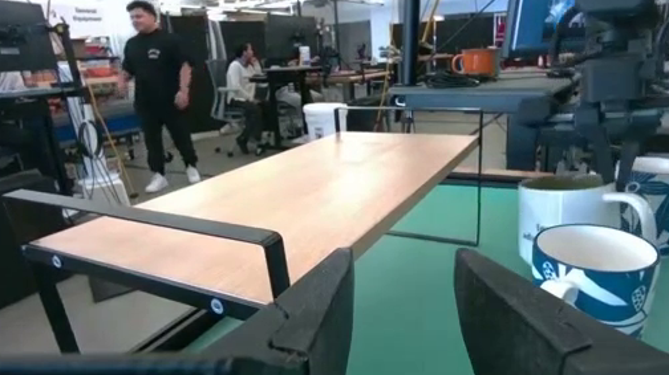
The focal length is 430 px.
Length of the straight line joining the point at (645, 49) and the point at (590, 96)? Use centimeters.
5.7cm
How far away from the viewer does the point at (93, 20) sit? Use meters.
3.961m
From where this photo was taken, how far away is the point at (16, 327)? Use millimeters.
1796mm
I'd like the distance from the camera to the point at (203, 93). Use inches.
159.8in
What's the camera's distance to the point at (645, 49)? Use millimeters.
355mm
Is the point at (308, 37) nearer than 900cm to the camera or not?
yes
